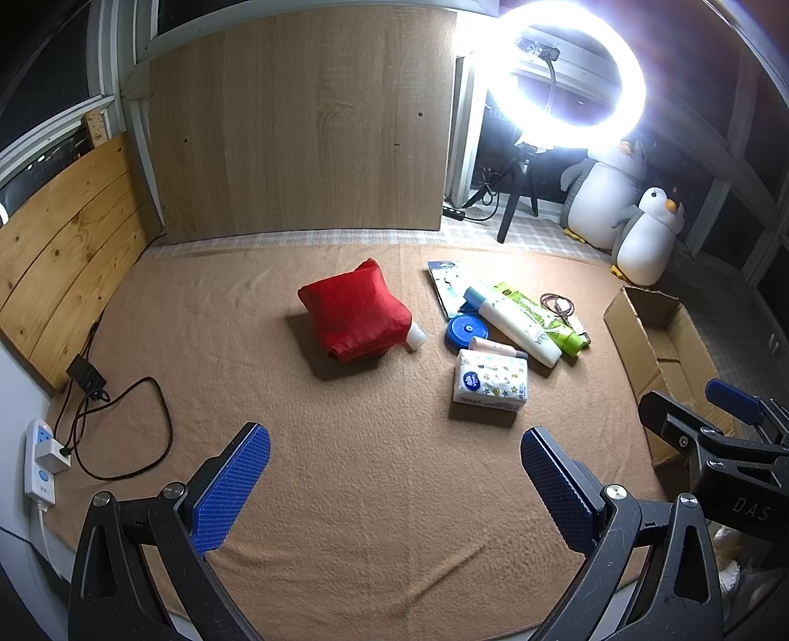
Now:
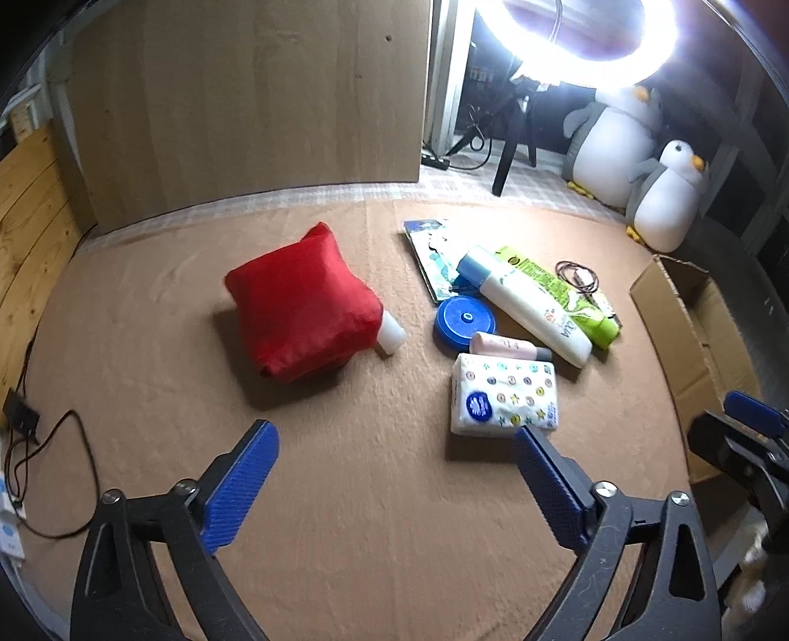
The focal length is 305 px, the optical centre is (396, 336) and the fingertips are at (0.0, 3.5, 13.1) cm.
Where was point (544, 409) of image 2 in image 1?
[516, 387]
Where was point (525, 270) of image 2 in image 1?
[514, 299]
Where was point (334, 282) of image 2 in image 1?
[381, 299]
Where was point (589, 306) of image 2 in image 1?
[562, 325]
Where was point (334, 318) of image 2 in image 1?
[381, 321]
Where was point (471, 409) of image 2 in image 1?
[466, 382]
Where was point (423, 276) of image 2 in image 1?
[440, 301]
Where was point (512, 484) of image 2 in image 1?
[496, 440]
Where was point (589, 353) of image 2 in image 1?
[558, 358]
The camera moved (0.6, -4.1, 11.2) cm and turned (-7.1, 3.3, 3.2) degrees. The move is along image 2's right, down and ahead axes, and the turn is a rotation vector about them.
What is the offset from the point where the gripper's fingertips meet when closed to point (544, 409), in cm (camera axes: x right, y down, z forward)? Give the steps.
Same point in image 1: (516, 387)
Lens distortion: noticeable, but triangulation still works here
Corrected for the turn = (516, 387) rotated by (7.1, -3.3, -3.2) degrees = (496, 342)
Shift in y = 342 - 409 = -67 px
Pixels from centre = 342 - 336 = 6 px
Depth = (focal length * move down - pixels from centre * move ahead) / shift = (305 * (-4.1) - 6 * 11.2) / (-67) = (-1250.5 - 67.2) / (-67) = -1317.7 / (-67) = 19.7 cm
Right of the camera: about 10.6 cm
Down from the camera: about 5.3 cm
Offset = (right, down, depth) - fingertips = (10.6, 5.3, 19.7) - (0.0, 3.5, 13.1) = (10.6, 1.8, 6.6) cm
Between the fingers? no
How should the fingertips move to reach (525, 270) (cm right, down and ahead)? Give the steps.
Same point in image 1: (514, 299)
Lens distortion: small
Corrected for the turn = (514, 299) rotated by (7.1, -3.3, -3.2) degrees = (493, 255)
Shift in x = 493 - 525 = -32 px
Pixels from centre = 493 - 396 = 97 px
Depth = (focal length * move right - pixels from centre * move ahead) / shift = (305 * 0.6 - 97 * 11.2) / (-32) = (183 - 1086.4) / (-32) = -903.4 / (-32) = 28.2 cm
Right of the camera: about 13.0 cm
Down from the camera: about -6.6 cm
Offset = (right, down, depth) - fingertips = (13.0, -6.6, 28.2) - (0.0, 3.5, 13.1) = (13.0, -10.1, 15.1) cm
Between the fingers? no
